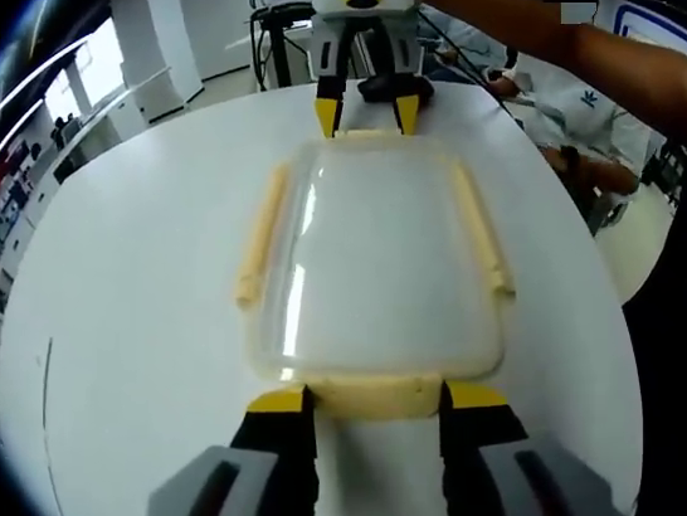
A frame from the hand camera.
**Q: distance between the point at (x=208, y=249) and the point at (x=381, y=426) in centimetres?**
16.6 centimetres

**Report the depth value at the point at (x=263, y=259). (in centimetres)**
16.1 centimetres

**Out of the point at (x=381, y=426) and the point at (x=366, y=285), which one is the farther away?**
the point at (x=366, y=285)

**Range to the point at (x=259, y=224) in centimetres?**
17.3 centimetres

**Which is closer to the camera if you compare the point at (x=208, y=249) and the point at (x=356, y=452)?**
the point at (x=356, y=452)

**Between the point at (x=263, y=259) and the point at (x=366, y=285), what's the distance in centimetres?**
6.5 centimetres

